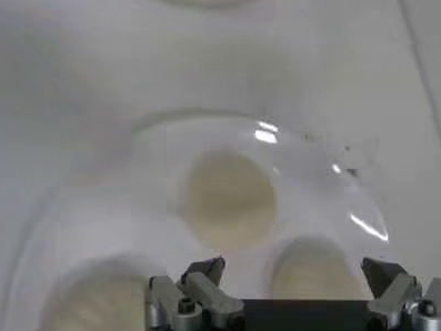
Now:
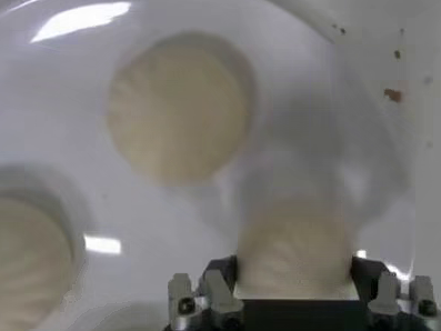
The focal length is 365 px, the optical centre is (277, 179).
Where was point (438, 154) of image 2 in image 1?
[389, 209]
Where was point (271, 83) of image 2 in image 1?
[273, 173]
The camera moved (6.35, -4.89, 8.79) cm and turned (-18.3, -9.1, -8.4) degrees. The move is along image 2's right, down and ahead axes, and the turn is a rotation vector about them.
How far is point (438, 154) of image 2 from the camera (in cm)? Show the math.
Same point in image 1: (389, 209)
Lens distortion: small
Corrected for the turn = (389, 209) rotated by (18.3, 9.1, 8.4) degrees = (462, 111)
Disparity in y = 111 - 154 = -43 px
Pixels from centre = 111 - 179 = -68 px
Depth = (focal length · move down - pixels from centre · move ahead) / disparity = (365 · (-4.89) - (-68) · 8.79) / (-43) = (-1784.85 - (-597.72)) / (-43) = -1187.13 / (-43) = 27.6 cm
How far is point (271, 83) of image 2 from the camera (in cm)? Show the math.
Same point in image 1: (273, 173)
Lens distortion: small
Corrected for the turn = (273, 173) rotated by (18.3, 9.1, 8.4) degrees = (343, 55)
Disparity in x = 343 - 271 = 72 px
Pixels from centre = 343 - 277 = 66 px
Depth = (focal length · move right - pixels from centre · move ahead) / disparity = (365 · 6.35 - 66 · 8.79) / 72 = (2317.75 - 580.14) / 72 = 1737.61 / 72 = 24.1 cm
